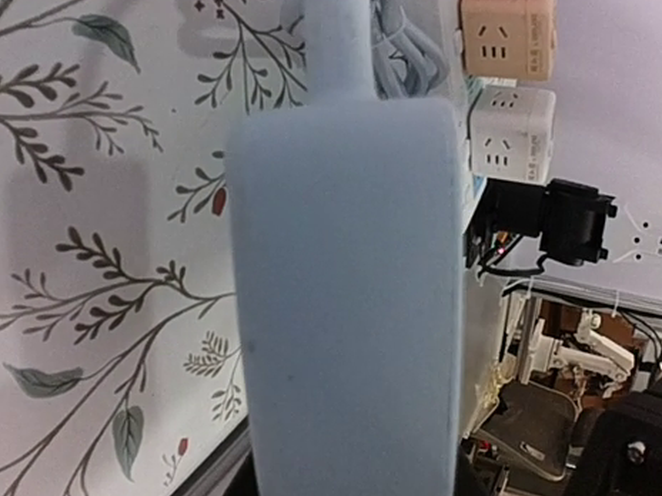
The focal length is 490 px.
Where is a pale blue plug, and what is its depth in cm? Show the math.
Position in the image: (344, 321)
Endpoints: (230, 206), (462, 206)
Span in pixels = 462 - 230 = 232 px
Real span ~ 2.6 cm
Depth = focal length * real span / span in pixels = 490 * 2.6 / 232 = 5.5 cm
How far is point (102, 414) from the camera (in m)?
0.139
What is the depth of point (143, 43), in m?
0.136
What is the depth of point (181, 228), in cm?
16.4
